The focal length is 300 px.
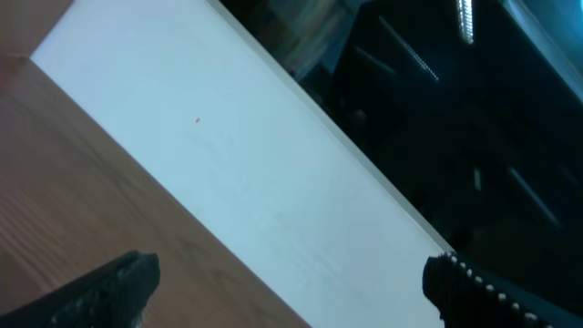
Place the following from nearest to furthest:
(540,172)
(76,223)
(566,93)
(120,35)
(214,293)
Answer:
(76,223), (214,293), (120,35), (566,93), (540,172)

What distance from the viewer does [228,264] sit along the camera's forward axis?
25.38 inches

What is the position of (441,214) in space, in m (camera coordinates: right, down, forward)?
(0.368, 0.124, 0.732)

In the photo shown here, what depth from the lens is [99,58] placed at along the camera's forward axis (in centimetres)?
61.8

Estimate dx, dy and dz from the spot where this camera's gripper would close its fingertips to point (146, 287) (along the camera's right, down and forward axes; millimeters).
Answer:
(-47, 7, 1)

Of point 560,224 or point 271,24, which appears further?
point 560,224

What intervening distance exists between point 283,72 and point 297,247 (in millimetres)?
389

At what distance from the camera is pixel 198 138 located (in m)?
0.642

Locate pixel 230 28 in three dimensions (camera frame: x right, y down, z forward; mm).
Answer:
(-130, -279, 605)

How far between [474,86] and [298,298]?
0.645m

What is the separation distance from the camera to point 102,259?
413mm

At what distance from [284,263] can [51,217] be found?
452 mm

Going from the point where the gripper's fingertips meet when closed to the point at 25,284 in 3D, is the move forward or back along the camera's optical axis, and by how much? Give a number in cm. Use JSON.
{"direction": "forward", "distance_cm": 22.3}

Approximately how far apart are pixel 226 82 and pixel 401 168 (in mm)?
451

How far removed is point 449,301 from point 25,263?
0.435 meters

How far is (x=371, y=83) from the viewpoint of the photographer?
677mm

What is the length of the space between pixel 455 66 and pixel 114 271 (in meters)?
0.770

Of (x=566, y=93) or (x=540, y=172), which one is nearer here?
(x=566, y=93)

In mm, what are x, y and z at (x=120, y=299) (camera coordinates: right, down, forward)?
(-47, 37, 81)

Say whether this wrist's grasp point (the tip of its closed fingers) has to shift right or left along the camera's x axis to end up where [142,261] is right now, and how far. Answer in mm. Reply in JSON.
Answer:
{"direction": "left", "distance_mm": 47}

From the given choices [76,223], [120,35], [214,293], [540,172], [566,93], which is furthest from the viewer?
[540,172]

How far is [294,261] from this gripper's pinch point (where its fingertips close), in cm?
62.1

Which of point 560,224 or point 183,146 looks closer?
point 183,146

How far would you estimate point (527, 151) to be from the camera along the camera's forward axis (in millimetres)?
706

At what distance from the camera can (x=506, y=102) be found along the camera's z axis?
684mm

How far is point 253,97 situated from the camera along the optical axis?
626mm

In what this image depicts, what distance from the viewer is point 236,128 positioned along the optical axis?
638mm
